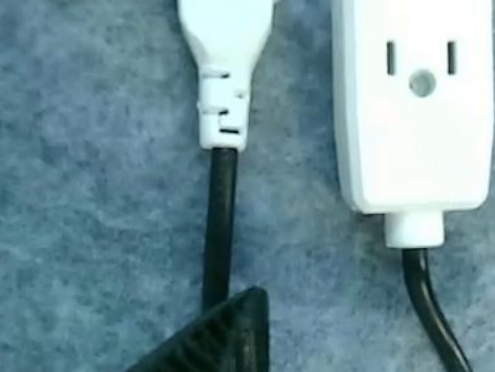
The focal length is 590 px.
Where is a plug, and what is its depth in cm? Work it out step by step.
Location: (414, 67)
Endpoints: (335, 103), (493, 100)
Size in pixels = sqrt((493 - 335)^2 + (103 - 100)^2) = 158 px
Actual size: about 3.0 cm
Depth = focal length * actual size / size in pixels = 590 * 3.0 / 158 = 11.2 cm
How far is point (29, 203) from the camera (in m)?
0.121
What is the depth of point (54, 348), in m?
0.120
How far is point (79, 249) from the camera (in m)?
0.122
